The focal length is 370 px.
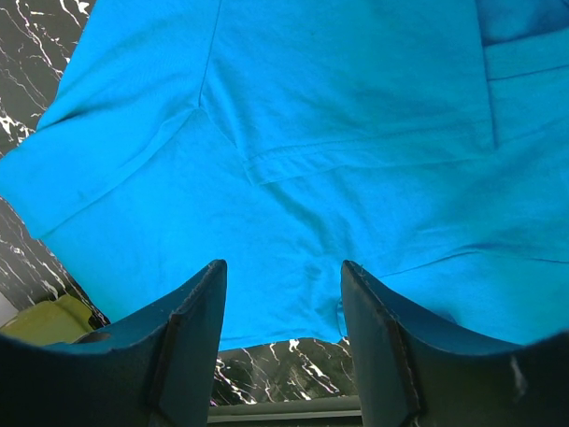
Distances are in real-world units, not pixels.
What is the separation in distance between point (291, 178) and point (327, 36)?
3.89 inches

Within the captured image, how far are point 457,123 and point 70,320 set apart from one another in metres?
0.611

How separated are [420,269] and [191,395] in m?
0.202

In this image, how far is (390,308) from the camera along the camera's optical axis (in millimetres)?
92

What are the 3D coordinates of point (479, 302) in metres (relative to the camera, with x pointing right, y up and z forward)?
(0.133, -0.061, 0.246)

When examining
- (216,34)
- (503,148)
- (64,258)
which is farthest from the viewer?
(64,258)

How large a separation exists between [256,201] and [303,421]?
306 mm

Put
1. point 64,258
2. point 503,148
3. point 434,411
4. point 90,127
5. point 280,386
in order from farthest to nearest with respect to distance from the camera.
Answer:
point 64,258 > point 280,386 > point 90,127 > point 503,148 > point 434,411

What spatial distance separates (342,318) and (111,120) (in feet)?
0.868

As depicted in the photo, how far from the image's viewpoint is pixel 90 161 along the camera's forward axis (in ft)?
1.228

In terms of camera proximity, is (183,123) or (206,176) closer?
(183,123)

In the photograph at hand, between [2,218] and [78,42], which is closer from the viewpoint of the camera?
[78,42]

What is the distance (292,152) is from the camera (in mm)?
256

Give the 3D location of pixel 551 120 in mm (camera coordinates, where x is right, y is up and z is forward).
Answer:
(134, 47, 181)

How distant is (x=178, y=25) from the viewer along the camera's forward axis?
0.251 m

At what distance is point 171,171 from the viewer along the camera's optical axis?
1.082ft

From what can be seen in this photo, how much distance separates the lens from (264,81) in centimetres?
24.2

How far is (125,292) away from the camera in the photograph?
0.490 meters

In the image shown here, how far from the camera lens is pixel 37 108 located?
38.6 cm

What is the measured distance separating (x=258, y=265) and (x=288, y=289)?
0.035 m

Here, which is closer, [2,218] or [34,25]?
[34,25]

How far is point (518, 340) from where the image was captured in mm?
246

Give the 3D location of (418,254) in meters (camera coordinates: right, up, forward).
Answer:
(0.092, -0.028, 0.251)
